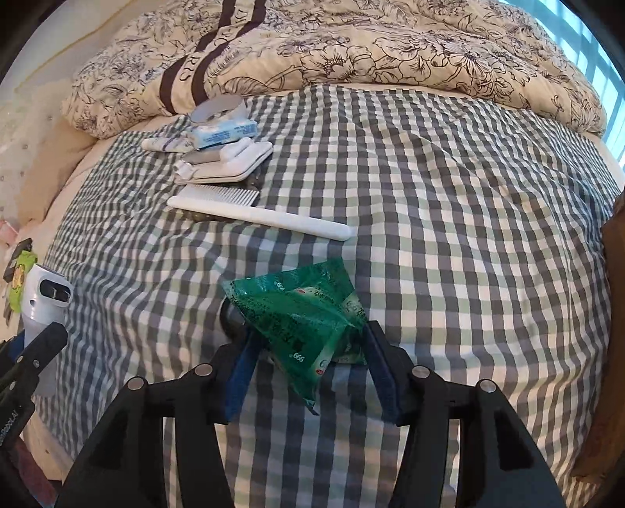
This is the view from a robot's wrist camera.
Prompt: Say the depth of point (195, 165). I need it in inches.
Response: I'd say 8.5 in.

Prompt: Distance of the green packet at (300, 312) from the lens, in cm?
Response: That's 10.6 cm.

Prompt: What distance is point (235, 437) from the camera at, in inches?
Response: 4.4 in.

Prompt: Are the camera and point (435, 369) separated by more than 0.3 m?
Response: no

